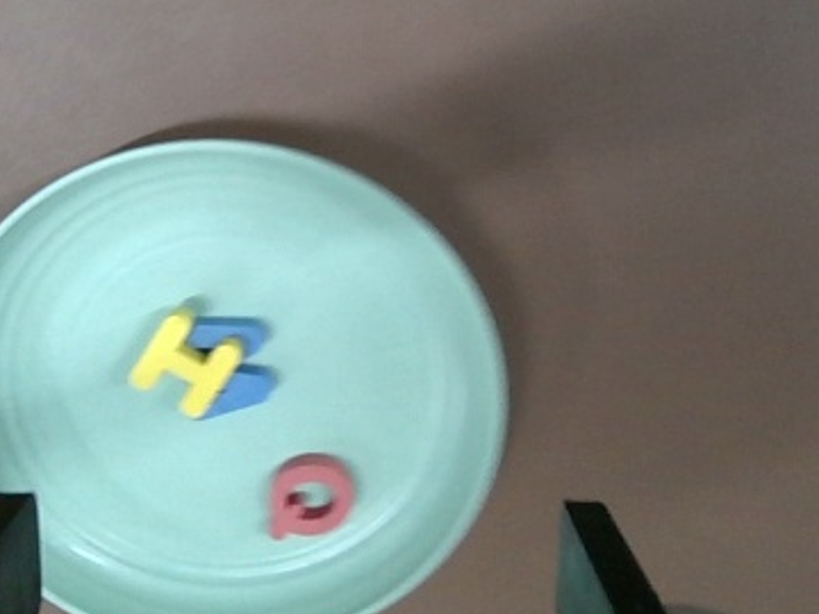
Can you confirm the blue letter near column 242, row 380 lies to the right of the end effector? no
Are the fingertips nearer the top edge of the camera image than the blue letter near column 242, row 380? No.
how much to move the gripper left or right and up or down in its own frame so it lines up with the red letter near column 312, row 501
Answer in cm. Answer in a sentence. To center the red letter near column 312, row 501 on the tool axis, the gripper moves 0.7cm to the left and 6.5cm down.
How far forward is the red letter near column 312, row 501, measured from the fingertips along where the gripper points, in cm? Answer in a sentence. The forward offset of the red letter near column 312, row 501 from the gripper's fingertips along the gripper's axis is 17.2cm.
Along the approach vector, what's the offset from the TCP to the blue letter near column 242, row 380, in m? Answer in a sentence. Looking down the gripper's axis, the fingertips are behind the blue letter near column 242, row 380 by 0.159m.
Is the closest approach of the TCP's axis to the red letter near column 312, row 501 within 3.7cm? no
